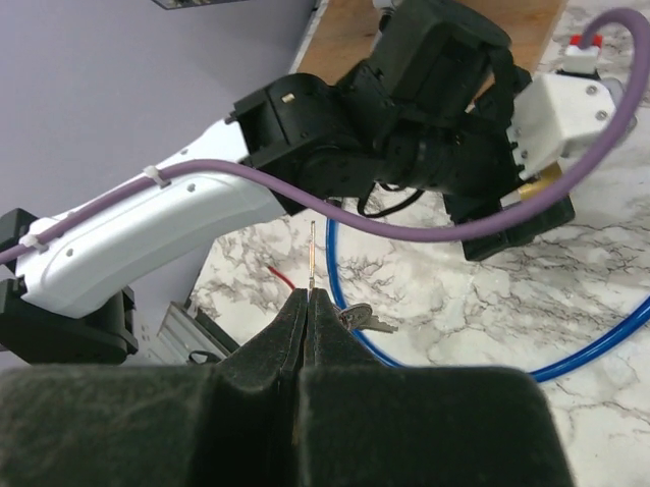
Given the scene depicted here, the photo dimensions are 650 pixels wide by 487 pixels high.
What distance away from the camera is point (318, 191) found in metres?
0.260

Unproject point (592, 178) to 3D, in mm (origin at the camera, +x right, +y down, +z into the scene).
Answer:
(274, -66, 403)

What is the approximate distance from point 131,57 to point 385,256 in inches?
20.88

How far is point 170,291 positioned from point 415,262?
55.8 centimetres

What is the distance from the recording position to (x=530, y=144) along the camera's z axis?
0.282 metres

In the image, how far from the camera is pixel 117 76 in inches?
25.78

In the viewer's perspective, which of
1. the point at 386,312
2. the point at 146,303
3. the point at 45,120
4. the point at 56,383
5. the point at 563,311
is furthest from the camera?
the point at 146,303

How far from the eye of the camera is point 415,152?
28.0cm

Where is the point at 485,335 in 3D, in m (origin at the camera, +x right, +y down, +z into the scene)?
(0.174, 0.100, 0.429)

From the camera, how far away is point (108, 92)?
0.652m

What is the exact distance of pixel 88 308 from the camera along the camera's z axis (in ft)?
0.942

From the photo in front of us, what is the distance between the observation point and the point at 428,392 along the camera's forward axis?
0.106 ft

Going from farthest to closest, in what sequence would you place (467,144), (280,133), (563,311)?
(563,311), (467,144), (280,133)

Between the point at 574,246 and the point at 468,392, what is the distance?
1.434 feet

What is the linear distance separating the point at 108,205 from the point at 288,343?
0.225 meters

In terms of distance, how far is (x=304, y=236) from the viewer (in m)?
0.648

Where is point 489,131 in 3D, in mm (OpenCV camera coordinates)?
(128, -87, 309)

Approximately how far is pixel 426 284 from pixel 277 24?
2.074ft

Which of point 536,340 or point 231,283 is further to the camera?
point 231,283

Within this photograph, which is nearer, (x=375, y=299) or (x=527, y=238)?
(x=527, y=238)

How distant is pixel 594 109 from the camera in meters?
0.246

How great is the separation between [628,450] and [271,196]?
14.28 inches
